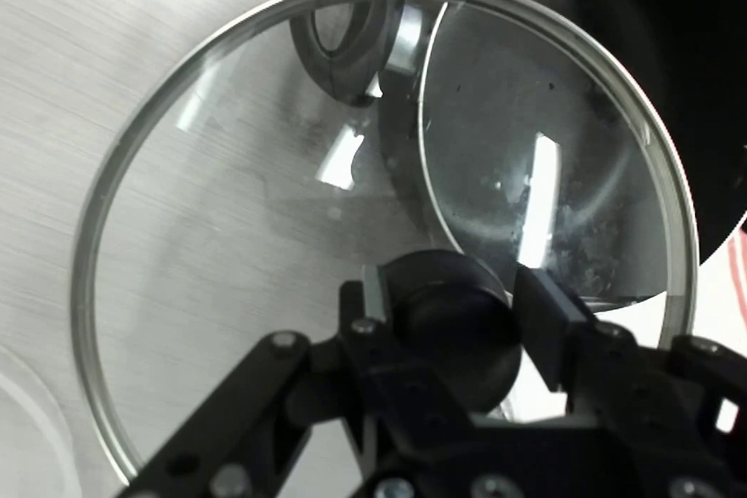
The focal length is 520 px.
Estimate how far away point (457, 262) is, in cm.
16.7
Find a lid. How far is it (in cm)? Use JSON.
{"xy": [222, 187], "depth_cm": 34.1}
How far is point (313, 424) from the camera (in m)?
0.12
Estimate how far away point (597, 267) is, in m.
0.22
